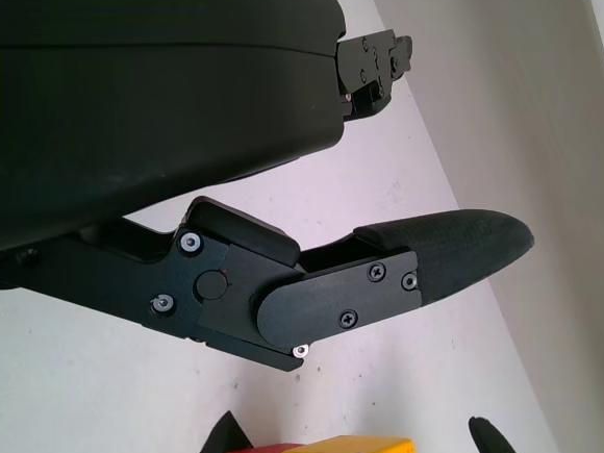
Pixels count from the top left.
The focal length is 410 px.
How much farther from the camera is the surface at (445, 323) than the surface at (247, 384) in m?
0.234

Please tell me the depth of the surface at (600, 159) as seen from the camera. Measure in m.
0.482

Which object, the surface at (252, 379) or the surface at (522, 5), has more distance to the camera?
surface at (522, 5)

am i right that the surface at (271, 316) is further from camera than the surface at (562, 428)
nope

